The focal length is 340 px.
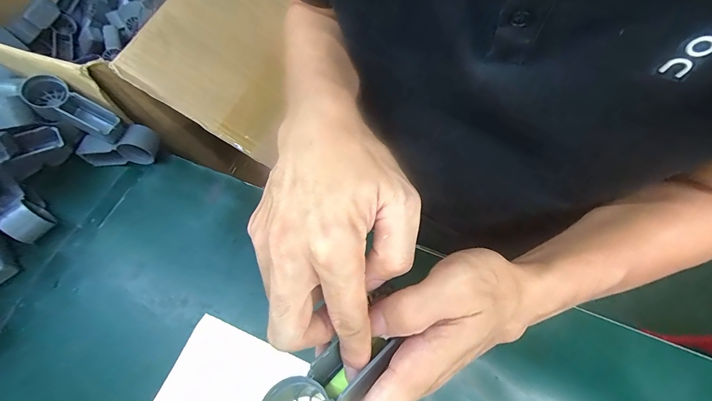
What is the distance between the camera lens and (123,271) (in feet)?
1.181

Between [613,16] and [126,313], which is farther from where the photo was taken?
[126,313]

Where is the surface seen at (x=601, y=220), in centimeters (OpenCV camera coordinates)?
(20.0, 1.6, 27.3)

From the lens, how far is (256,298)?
33.1cm

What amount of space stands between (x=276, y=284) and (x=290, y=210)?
0.126ft

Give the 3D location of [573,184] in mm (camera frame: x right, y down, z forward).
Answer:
(179, -13, 276)

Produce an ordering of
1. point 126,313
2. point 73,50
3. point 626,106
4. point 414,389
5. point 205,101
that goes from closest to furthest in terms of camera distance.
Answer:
1. point 414,389
2. point 626,106
3. point 126,313
4. point 205,101
5. point 73,50

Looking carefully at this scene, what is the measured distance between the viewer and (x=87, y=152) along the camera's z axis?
40.1cm

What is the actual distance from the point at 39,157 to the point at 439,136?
465 mm

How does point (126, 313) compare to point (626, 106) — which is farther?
point (126, 313)

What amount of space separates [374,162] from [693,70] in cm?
17.7

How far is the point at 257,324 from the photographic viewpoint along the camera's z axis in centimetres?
32.1

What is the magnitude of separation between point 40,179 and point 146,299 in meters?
0.231

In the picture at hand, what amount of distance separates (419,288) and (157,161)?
375 mm

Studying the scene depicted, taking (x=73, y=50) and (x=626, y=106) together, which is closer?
(x=626, y=106)

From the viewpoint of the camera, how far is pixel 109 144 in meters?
0.391

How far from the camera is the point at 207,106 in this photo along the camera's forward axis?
0.385 meters

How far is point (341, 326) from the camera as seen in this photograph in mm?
176

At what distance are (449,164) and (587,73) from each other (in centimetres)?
14.0

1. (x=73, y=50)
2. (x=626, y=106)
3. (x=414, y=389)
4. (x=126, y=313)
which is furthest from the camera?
(x=73, y=50)

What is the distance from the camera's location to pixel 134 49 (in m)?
0.350

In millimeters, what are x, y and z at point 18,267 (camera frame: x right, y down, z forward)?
(-360, 71, 359)

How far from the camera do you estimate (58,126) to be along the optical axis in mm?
383
